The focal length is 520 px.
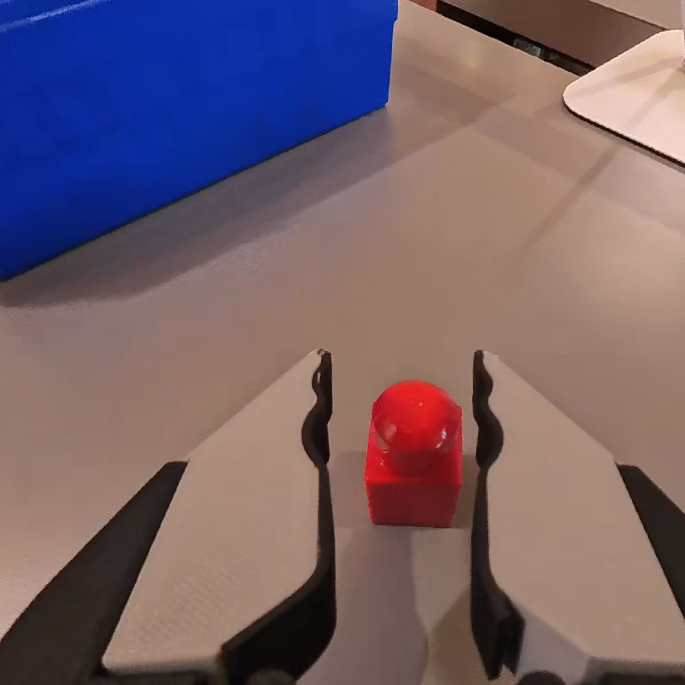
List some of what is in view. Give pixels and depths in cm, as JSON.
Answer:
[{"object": "glossy red one-stud block", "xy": [411, 463], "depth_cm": 15.4}]

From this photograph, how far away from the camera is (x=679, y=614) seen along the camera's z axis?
58 mm

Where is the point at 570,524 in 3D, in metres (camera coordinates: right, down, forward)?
(0.036, 0.029, 0.074)

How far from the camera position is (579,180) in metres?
0.31

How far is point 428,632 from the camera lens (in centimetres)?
16.2

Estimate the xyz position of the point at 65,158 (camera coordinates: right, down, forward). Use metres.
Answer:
(-0.125, -0.082, 0.276)

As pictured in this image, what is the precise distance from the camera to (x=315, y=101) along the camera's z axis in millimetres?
345

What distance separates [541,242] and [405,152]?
113 millimetres

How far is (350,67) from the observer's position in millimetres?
344

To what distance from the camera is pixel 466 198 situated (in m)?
0.31

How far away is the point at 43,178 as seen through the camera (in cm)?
27.5

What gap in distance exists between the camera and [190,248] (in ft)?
1.00

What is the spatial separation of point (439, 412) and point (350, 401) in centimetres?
7.9

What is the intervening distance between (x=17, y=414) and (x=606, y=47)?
0.47 meters
